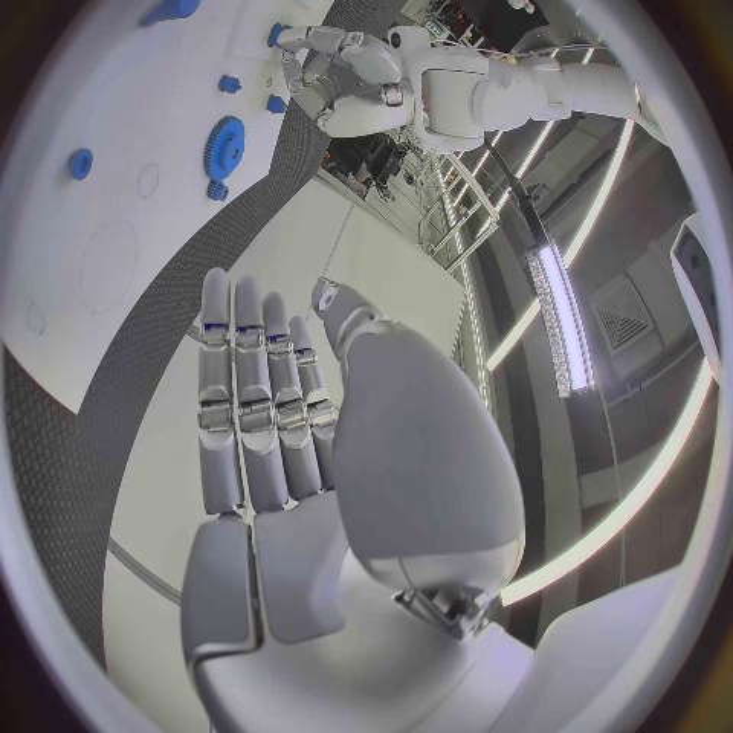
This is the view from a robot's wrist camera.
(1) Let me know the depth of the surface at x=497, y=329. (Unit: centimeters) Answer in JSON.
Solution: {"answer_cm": 230.7}
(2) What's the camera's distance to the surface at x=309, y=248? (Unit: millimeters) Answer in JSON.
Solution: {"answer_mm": 1225}
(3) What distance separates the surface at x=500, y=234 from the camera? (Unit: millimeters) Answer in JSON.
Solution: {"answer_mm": 2557}
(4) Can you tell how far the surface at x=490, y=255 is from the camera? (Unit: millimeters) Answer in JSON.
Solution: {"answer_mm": 2622}
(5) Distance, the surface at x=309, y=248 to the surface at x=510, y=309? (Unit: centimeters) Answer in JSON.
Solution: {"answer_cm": 248.2}
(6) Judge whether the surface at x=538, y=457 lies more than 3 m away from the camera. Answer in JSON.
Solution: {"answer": false}
